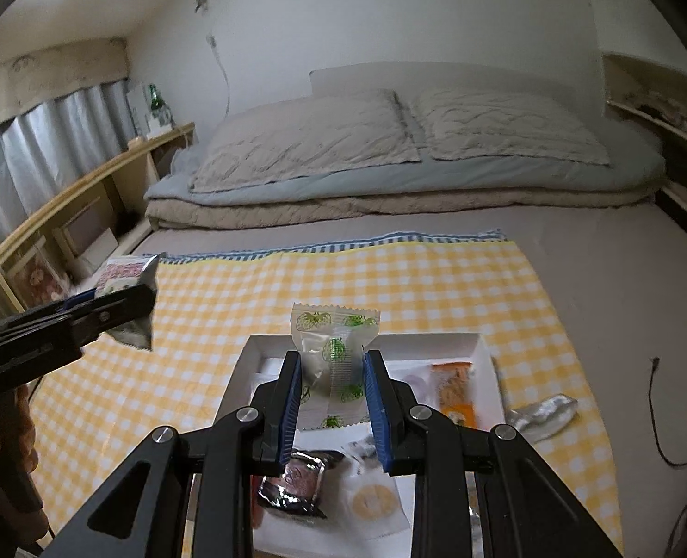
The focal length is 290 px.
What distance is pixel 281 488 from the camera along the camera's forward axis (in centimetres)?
23.5

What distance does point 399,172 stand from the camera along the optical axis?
28.54 inches

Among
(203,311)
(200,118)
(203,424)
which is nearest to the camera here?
(203,424)

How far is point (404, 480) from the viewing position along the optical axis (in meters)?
0.250

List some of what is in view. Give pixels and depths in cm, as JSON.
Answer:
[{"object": "white tray", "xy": [482, 350], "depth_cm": 32.9}]

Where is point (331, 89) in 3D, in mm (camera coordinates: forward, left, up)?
(1032, 40, 817)

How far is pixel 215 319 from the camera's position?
0.493 metres

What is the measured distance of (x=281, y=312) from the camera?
484 mm

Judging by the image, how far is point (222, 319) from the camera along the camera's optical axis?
491mm

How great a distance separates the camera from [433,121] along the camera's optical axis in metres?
0.778

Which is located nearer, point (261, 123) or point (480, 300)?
point (480, 300)

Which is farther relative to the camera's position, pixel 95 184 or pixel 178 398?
pixel 95 184

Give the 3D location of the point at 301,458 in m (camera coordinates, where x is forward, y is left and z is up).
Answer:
(0.262, 0.044, -0.194)

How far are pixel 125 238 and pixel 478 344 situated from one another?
3.720ft

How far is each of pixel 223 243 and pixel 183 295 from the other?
236 mm

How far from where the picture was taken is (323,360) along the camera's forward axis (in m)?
0.117

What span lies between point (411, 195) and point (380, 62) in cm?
71.7

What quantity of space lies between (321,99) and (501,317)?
0.998 meters
